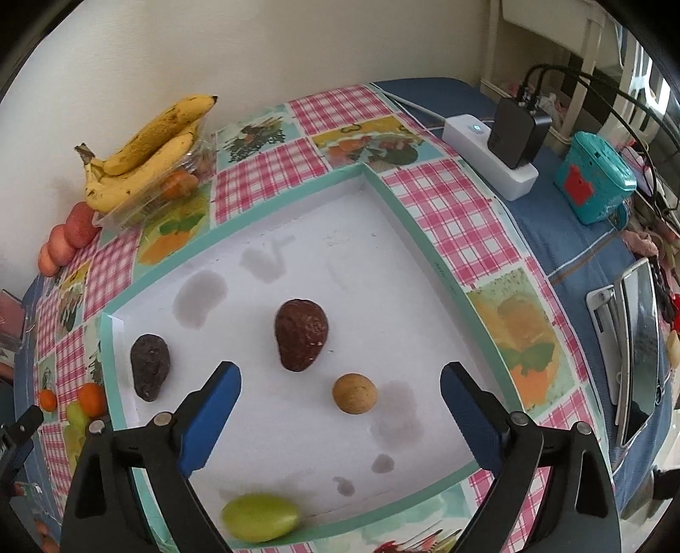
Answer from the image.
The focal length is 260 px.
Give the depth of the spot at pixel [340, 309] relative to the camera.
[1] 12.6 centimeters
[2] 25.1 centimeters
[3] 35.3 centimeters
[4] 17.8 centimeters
4
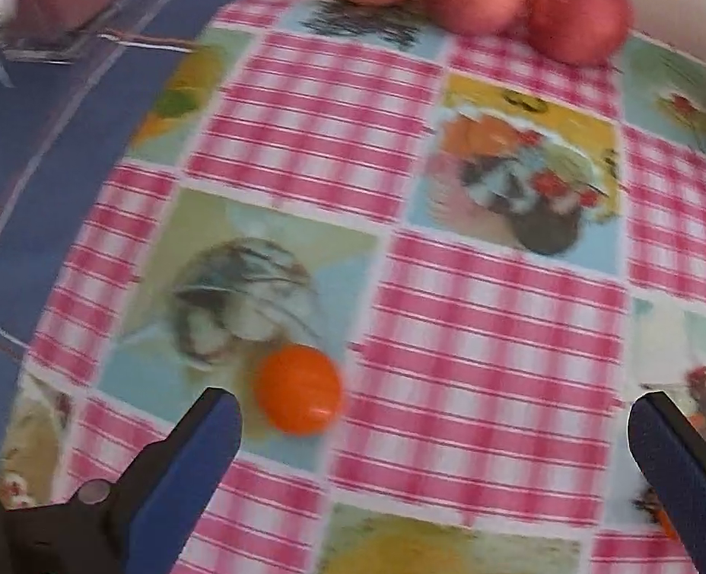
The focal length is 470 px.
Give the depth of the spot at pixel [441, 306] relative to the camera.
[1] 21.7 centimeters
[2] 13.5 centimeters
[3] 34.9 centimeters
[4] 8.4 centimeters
1
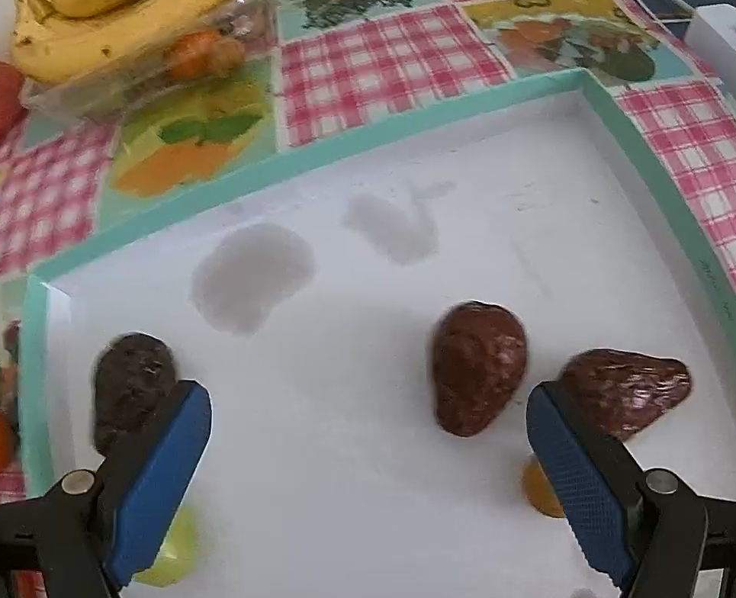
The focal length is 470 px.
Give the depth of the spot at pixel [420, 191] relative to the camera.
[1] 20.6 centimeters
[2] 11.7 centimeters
1
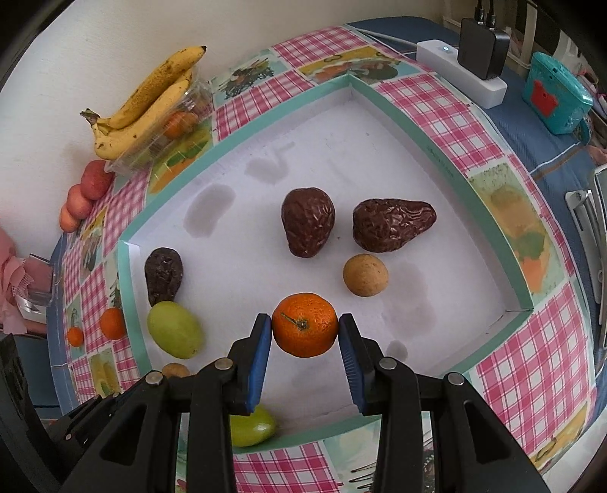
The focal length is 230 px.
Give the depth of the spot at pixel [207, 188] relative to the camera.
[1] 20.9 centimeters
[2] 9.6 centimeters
1
